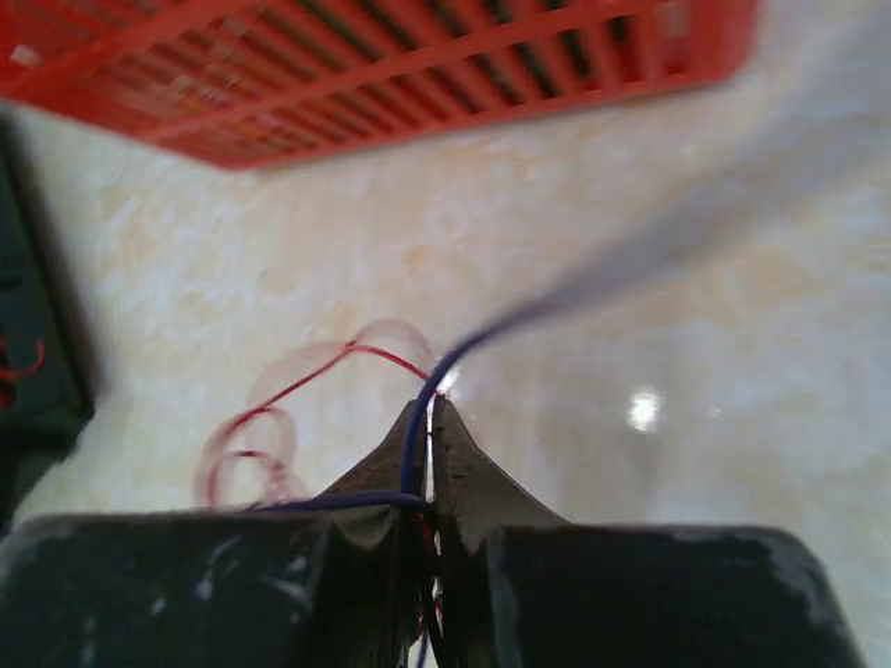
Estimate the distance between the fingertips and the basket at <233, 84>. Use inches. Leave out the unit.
5.6
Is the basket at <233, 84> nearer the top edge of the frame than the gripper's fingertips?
yes
